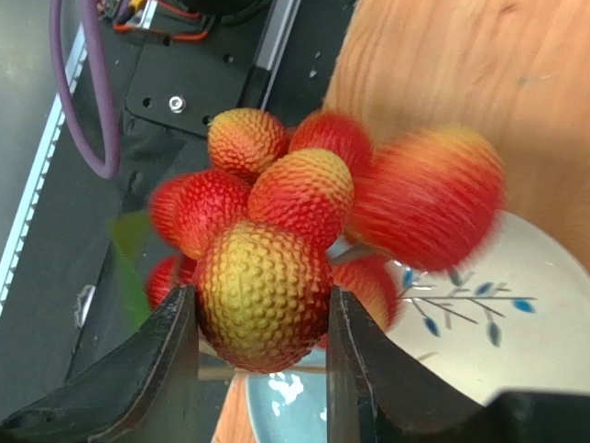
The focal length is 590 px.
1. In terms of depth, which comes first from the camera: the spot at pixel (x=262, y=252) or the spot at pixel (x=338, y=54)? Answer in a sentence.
The spot at pixel (x=262, y=252) is nearer.
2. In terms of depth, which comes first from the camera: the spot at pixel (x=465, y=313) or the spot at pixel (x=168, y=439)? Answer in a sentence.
The spot at pixel (x=168, y=439) is nearer.
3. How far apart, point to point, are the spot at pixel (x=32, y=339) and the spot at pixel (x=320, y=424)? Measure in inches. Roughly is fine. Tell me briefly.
About 7 in.
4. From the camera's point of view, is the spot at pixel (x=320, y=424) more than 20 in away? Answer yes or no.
No.
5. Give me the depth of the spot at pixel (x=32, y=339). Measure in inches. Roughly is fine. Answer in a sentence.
I'd say 14 in.
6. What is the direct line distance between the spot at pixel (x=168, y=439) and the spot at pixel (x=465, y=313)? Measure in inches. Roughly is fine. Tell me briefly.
11 in or so.
